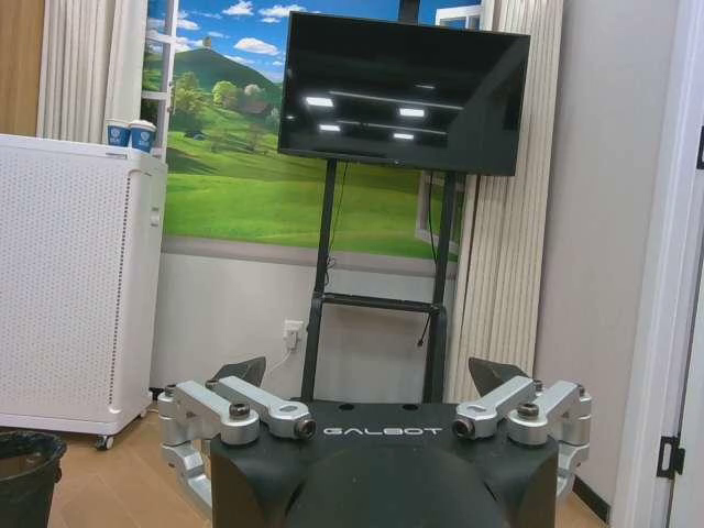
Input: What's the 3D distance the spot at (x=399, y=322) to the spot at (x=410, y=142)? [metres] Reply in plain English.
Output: That's roughly 0.8 m.
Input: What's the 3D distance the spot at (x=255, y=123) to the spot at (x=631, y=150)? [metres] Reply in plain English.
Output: That's roughly 1.5 m.
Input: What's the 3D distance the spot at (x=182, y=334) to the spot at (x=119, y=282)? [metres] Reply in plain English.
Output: That's roughly 0.6 m.
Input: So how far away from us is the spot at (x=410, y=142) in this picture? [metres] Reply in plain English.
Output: Roughly 1.7 m.
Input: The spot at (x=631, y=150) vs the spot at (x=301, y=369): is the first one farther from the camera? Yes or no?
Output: No.
